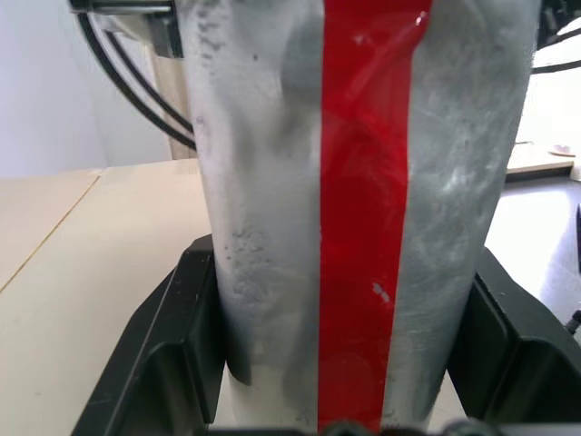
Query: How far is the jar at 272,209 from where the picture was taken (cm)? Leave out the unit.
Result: 5.4
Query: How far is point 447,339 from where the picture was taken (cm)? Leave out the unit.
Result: 6.6
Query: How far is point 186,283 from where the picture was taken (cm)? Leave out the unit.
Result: 6.6
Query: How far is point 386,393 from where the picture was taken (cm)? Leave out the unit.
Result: 6.6
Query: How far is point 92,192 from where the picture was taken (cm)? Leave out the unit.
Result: 45.7
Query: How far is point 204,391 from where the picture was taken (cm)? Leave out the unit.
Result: 6.2
